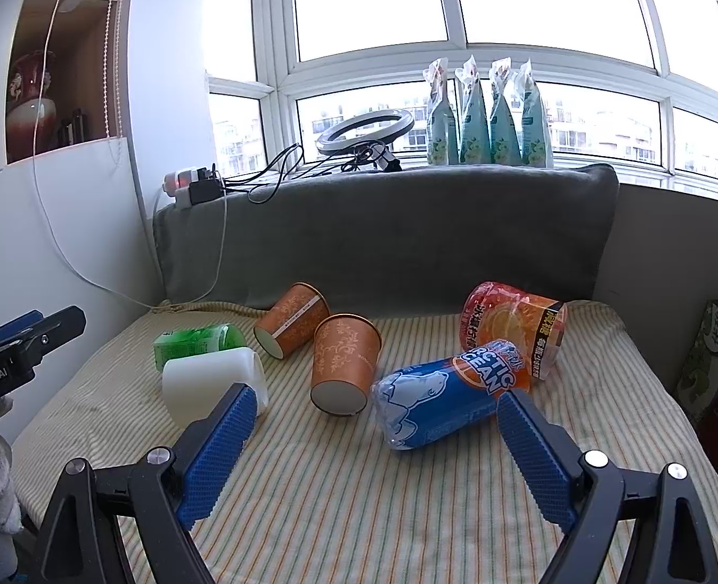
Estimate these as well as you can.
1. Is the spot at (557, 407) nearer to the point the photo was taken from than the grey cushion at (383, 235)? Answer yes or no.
Yes.
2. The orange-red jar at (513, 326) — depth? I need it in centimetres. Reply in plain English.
The camera is separated from the orange-red jar at (513, 326) by 27.7 cm.
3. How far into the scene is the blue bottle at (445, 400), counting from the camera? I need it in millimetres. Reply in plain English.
The camera sees the blue bottle at (445, 400) at a depth of 227 mm.
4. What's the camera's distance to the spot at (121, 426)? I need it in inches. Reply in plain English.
Seen from the camera, the spot at (121, 426) lies at a depth of 11.5 in.
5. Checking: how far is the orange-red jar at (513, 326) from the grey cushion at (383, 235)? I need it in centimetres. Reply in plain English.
The orange-red jar at (513, 326) and the grey cushion at (383, 235) are 25.4 cm apart.
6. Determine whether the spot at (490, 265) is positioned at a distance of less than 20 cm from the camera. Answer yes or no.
No.
